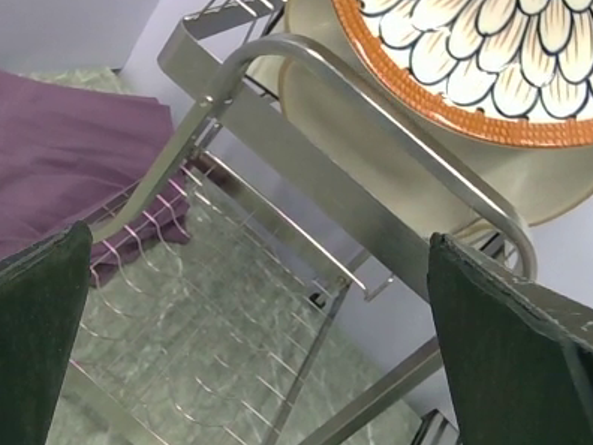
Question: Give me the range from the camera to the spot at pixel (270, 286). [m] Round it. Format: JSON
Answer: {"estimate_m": 0.80}

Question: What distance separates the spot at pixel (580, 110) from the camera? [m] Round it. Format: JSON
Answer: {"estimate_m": 0.28}

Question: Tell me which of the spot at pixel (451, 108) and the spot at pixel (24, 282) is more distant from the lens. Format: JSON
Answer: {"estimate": "spot at pixel (451, 108)"}

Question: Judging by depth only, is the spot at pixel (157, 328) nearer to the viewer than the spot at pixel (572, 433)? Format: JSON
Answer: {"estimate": false}

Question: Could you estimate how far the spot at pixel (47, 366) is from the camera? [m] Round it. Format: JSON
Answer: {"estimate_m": 0.12}

